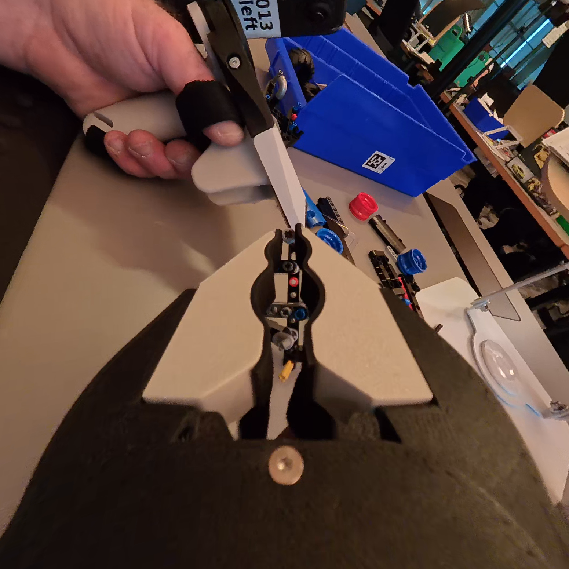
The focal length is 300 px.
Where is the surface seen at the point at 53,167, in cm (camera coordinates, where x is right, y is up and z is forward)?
(-14.3, 7.3, 17.9)

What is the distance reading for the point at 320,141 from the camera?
358mm

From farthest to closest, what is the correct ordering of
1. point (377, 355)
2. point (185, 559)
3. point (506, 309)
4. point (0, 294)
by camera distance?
point (506, 309)
point (0, 294)
point (377, 355)
point (185, 559)

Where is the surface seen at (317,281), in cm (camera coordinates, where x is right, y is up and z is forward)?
(1.1, 0.1, 9.9)

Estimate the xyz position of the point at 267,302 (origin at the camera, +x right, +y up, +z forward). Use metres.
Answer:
(-0.006, -0.006, 0.105)

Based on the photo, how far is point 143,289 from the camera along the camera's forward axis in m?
0.184

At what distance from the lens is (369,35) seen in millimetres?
986

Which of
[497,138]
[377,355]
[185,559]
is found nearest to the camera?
[185,559]

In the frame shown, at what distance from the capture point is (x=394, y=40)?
2.027 meters

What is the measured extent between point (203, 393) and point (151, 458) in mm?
16

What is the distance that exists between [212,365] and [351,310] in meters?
0.041

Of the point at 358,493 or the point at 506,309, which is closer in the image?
the point at 358,493

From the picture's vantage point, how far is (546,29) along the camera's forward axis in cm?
416.8

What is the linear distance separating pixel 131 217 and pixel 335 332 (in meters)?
0.181

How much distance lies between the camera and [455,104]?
188.6cm

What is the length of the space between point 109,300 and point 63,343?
30 millimetres

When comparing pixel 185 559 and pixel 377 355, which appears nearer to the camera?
pixel 185 559

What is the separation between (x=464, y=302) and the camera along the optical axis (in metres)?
0.392

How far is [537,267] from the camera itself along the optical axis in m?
1.688

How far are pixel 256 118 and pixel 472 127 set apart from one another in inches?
84.55

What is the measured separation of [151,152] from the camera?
18.1 cm

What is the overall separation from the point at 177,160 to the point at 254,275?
0.131 metres
